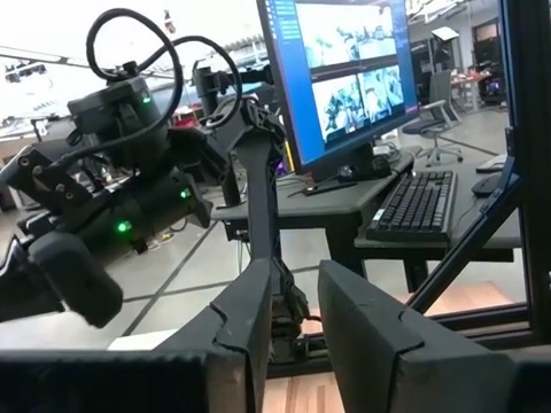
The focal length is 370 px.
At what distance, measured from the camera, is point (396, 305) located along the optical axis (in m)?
0.077

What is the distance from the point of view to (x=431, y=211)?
80.7 centimetres

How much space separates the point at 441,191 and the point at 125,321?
2469 millimetres

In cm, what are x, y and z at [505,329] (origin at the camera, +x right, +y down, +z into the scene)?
(32.4, 17.4, 53.0)

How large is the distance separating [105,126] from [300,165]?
0.549 meters

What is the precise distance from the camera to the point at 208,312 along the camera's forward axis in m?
0.070

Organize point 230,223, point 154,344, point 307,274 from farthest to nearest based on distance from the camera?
1. point 307,274
2. point 230,223
3. point 154,344

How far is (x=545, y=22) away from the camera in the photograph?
1.299 ft

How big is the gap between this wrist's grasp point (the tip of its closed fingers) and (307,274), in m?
2.780

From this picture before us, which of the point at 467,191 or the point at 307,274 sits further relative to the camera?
the point at 307,274

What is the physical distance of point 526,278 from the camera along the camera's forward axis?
492 mm

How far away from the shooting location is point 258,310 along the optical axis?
0.074 meters

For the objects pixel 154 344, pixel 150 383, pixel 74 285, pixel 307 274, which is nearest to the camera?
pixel 150 383

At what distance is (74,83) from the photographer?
191.58 inches

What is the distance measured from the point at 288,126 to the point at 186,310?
2160 mm

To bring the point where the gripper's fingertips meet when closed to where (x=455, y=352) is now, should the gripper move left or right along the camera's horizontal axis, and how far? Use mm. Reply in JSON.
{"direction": "right", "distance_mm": 22}

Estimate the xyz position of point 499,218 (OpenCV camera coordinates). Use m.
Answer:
(0.277, 0.015, 0.468)

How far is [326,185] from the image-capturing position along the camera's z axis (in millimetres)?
1044

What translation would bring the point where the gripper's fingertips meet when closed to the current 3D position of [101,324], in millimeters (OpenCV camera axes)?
(-115, 54, 117)

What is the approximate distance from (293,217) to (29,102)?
5385mm

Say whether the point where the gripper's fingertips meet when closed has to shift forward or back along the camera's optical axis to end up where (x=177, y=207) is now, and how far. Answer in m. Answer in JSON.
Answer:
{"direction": "forward", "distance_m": 0.208}

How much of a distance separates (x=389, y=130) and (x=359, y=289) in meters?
1.071

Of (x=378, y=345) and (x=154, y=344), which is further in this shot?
(x=154, y=344)

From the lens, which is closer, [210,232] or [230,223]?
[230,223]

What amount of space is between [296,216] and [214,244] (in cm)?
297.6

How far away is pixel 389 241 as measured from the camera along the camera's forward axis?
78.4 centimetres

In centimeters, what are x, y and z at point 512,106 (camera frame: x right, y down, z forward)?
(26.8, -11.4, 42.9)
